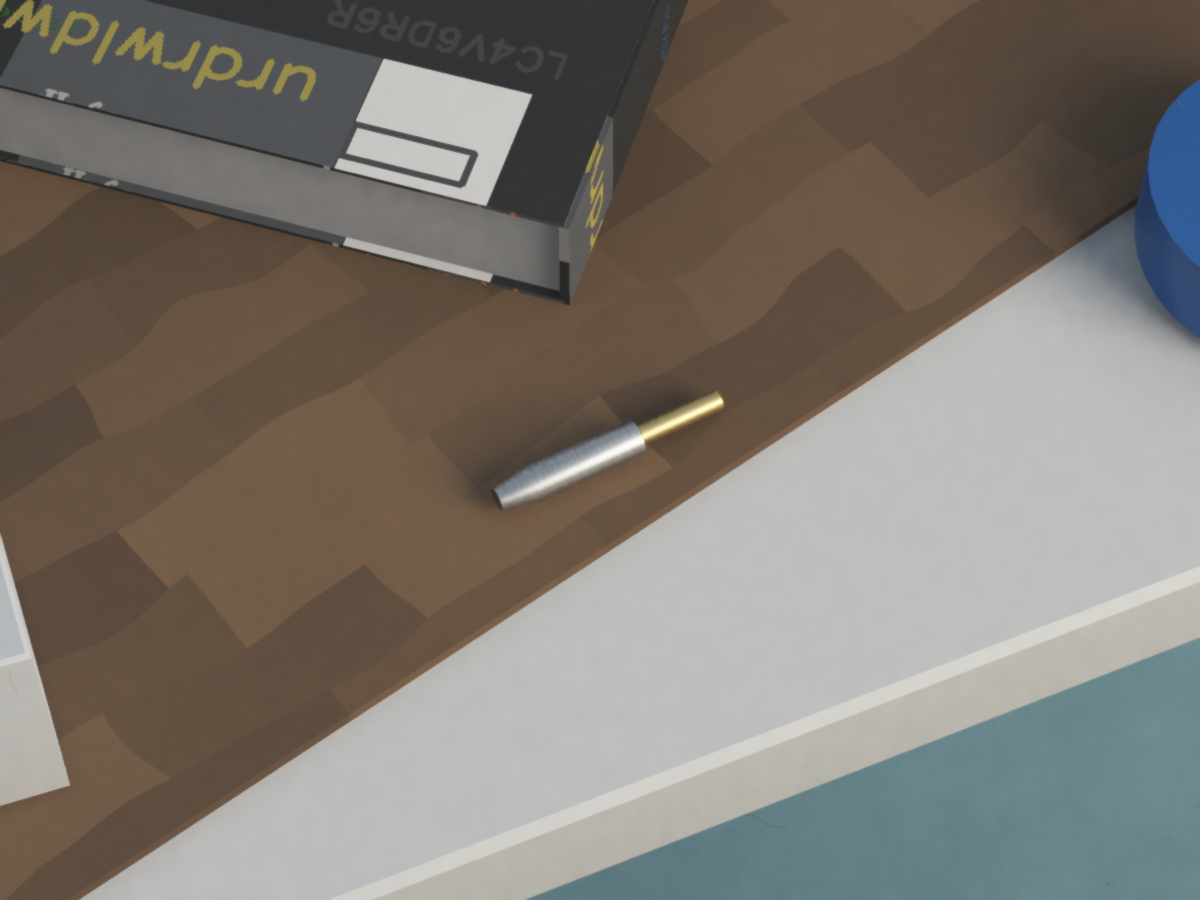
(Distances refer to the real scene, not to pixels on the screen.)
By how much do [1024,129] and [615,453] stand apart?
0.377 ft

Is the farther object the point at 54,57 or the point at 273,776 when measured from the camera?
the point at 54,57

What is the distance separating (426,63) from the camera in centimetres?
61.1

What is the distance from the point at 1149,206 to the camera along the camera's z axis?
604 mm

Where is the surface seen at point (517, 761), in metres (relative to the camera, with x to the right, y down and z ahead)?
(-0.014, 0.055, 0.560)

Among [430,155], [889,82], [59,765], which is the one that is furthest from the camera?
[889,82]

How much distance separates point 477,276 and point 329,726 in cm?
10.0

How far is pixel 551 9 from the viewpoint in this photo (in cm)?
61.8

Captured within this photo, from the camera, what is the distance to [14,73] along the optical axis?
0.61 metres

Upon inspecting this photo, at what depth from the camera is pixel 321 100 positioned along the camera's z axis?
0.61 meters

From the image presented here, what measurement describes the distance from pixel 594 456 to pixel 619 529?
0.01m

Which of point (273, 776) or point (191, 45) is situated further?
point (191, 45)

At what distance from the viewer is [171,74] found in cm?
60.9

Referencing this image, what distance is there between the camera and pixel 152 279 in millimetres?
614

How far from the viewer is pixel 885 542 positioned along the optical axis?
585mm

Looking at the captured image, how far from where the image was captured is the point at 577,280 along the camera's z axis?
61.2 centimetres

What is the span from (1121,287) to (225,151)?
0.572 feet

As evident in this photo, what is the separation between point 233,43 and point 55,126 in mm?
38

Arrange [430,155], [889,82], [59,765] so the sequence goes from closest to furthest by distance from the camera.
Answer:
[59,765] → [430,155] → [889,82]

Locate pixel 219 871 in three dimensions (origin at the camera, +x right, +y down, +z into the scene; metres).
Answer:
(-0.065, 0.072, 0.548)

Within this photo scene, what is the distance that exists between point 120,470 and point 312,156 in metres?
0.07

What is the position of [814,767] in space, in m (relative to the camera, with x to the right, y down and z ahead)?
(0.039, 0.058, 0.579)
